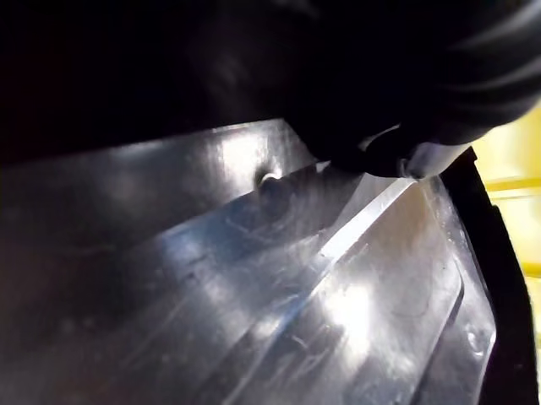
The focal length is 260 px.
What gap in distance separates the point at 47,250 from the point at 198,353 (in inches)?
1.92

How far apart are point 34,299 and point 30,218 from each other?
0.78 inches

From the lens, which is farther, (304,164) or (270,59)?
(304,164)

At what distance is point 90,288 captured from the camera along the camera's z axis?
0.232ft

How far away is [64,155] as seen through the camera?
71mm

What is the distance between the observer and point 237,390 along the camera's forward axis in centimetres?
8.0

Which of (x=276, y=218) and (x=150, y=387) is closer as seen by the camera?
(x=150, y=387)

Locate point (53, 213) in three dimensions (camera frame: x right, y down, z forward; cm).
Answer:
(-5.7, -0.1, 6.8)

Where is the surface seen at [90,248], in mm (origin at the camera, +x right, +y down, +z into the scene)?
(-46, 8, 66)

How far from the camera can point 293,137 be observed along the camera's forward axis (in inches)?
3.25

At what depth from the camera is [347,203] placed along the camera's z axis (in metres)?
0.119

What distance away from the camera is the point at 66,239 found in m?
0.069

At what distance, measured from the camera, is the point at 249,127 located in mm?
76

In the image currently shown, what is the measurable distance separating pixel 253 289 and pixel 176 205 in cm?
4.1

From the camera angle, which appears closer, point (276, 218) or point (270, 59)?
point (270, 59)

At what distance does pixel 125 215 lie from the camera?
0.073 m

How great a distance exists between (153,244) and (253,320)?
0.148 ft

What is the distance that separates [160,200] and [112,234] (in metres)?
0.016

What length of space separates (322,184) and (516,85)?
6.8 centimetres

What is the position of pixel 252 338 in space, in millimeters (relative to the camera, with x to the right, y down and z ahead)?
(-8, 42, 92)

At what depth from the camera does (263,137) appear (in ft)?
0.252
